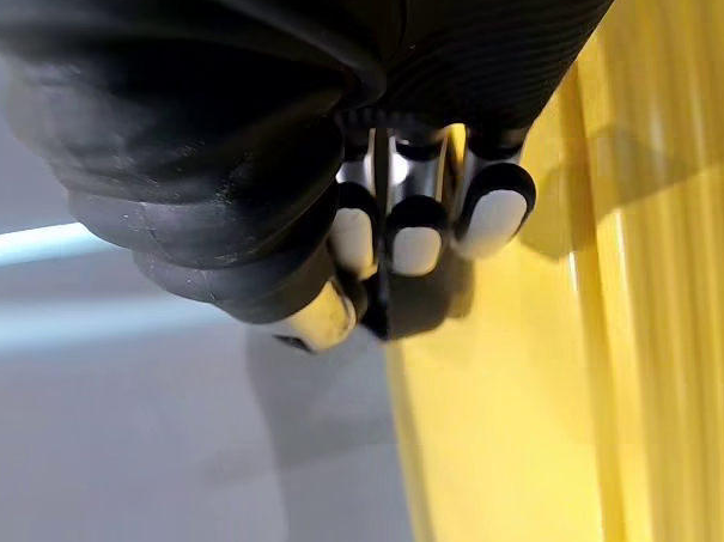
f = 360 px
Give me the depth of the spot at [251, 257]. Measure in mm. It's about 62 millimeters away.
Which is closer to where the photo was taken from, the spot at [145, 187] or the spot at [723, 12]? That would be the spot at [145, 187].
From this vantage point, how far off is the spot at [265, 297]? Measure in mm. 71 millimeters from the camera.
